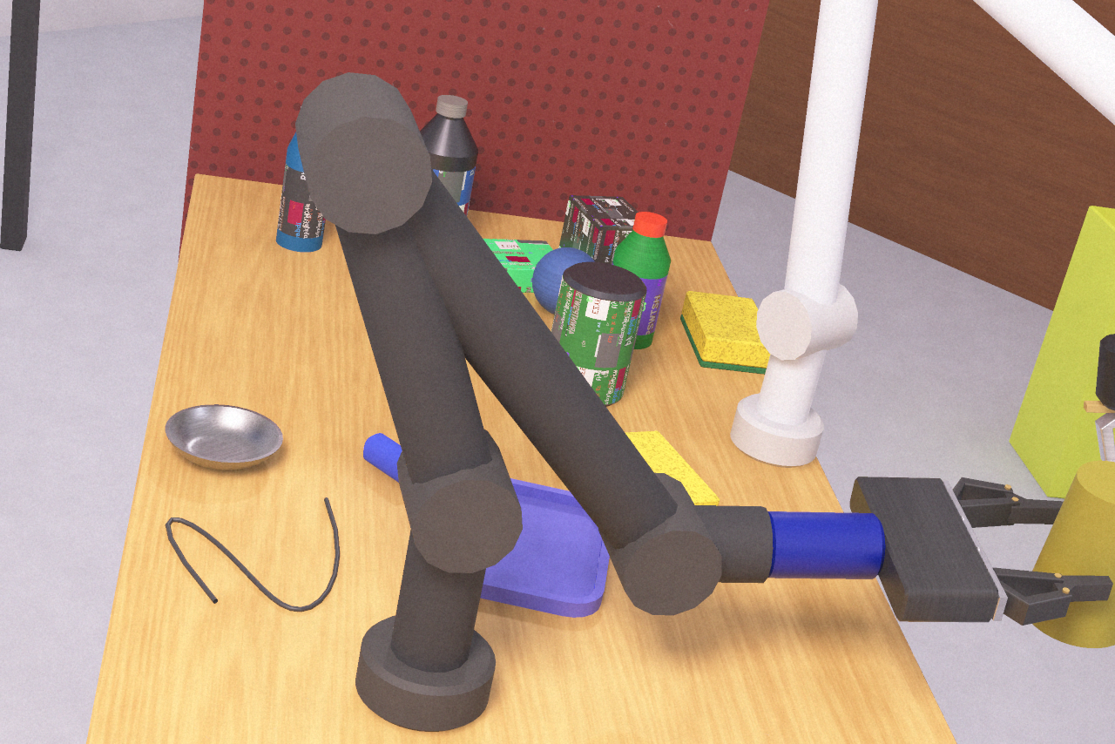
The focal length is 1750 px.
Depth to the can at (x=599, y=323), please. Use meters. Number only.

1.48

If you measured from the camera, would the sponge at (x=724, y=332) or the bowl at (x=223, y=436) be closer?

bowl

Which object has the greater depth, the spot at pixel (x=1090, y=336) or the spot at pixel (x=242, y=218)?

spot at pixel (x=1090, y=336)

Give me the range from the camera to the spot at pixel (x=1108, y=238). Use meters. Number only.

3.43

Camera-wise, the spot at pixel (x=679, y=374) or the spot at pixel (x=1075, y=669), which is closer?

spot at pixel (x=679, y=374)

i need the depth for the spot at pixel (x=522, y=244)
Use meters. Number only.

1.77

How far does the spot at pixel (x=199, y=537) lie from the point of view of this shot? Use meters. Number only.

1.23

